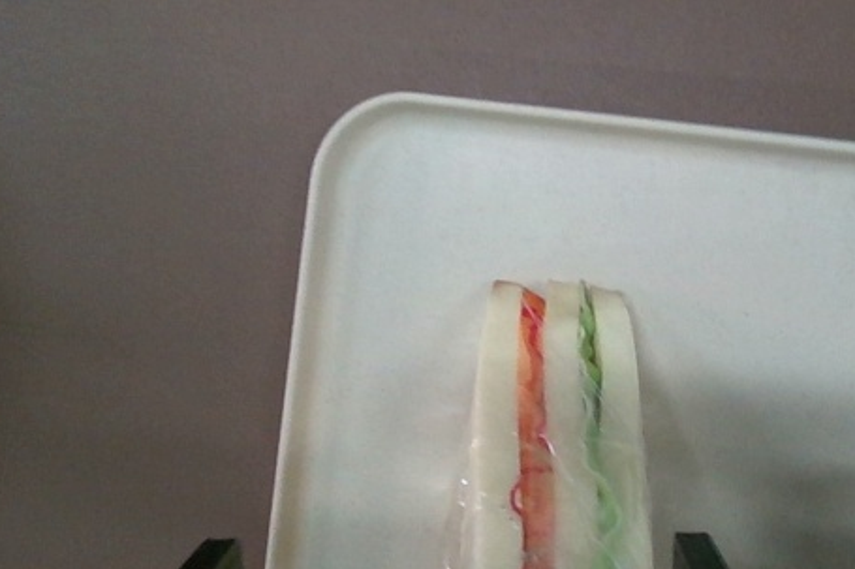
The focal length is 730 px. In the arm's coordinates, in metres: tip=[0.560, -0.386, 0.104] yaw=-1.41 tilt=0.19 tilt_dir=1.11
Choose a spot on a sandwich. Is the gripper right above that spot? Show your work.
Sandwich: at (560, 515)
Going straight down, the gripper lands at: (479, 469)
Error right in the image ≈ 0.022 m
Error up in the image ≈ -0.010 m
Image right, in the arm's axes = (cos(yaw), sin(yaw)) = (cos(-1.41), sin(-1.41)) = (0.160, -0.987)
Image up, in the arm's axes = (-sin(yaw), cos(yaw)) = (0.987, 0.160)
Move = error right × image right + error up × image up = 0.022 × (0.160, -0.987) + (-0.010) × (0.987, 0.160) = (-0.006, -0.023) m
New position = tip + move = (0.560, -0.386) + (-0.006, -0.023) = (0.554, -0.409) m
Length of the move = √((-0.006)² + (-0.023)²) = 0.024 m
Lined up (within 0.02 m)? 0.024 ≥ 0.02, so no
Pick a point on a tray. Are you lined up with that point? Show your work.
Tray: at (805, 307)
Going straight down, the gripper lands at: (479, 469)
Error right in the image ≈ 0.099 m
Error up in the image ≈ 0.037 m
Image right, in the arm's axes = (cos(yaw), sin(yaw)) = (cos(-1.41), sin(-1.41)) = (0.160, -0.987)
Image up, in the arm's axes = (-sin(yaw), cos(yaw)) = (0.987, 0.160)
Move = error right × image right + error up × image up = 0.099 × (0.160, -0.987) + 0.037 × (0.987, 0.160) = (0.052, -0.092) m
New position = tip + move = (0.560, -0.386) + (0.052, -0.092) = (0.612, -0.478) m
Length of the move = √(0.052² + (-0.092)²) = 0.106 m
Lined up (within 0.02 m)? 0.106 ≥ 0.02, so no
